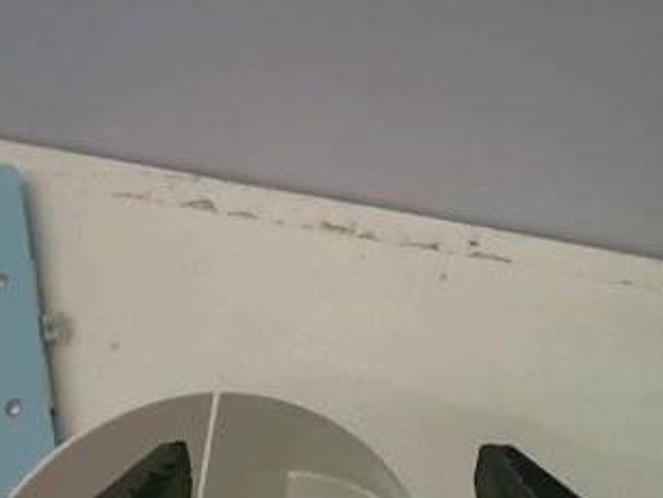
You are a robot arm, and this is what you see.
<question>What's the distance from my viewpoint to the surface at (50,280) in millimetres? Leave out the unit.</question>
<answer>419</answer>
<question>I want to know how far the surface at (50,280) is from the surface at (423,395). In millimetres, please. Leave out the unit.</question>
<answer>197</answer>
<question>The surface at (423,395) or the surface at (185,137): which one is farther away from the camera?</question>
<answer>surface at (185,137)</answer>
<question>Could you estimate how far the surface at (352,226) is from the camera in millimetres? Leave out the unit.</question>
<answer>391</answer>
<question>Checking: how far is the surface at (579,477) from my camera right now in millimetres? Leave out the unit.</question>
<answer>303</answer>
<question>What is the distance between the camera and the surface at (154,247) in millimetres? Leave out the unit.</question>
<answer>414</answer>
